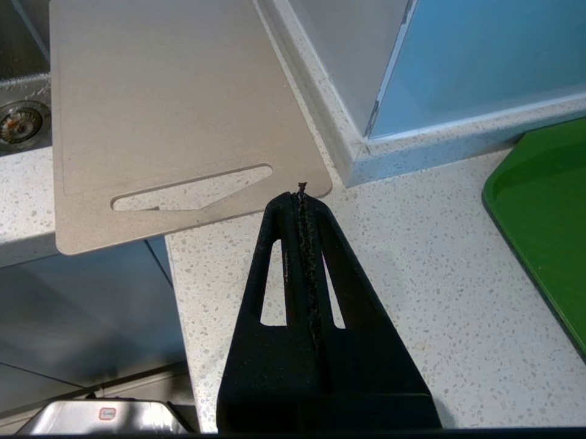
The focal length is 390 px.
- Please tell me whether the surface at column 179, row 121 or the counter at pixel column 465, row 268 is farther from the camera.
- It would be the surface at column 179, row 121.
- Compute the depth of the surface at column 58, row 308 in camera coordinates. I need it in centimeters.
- The surface at column 58, row 308 sits about 44.3 centimeters away.
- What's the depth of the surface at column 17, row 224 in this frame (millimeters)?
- Estimated at 331 millimeters.
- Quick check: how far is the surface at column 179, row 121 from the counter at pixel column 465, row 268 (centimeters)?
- approx 29.2 centimeters
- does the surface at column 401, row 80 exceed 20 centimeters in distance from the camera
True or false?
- True
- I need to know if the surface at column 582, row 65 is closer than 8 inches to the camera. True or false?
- False
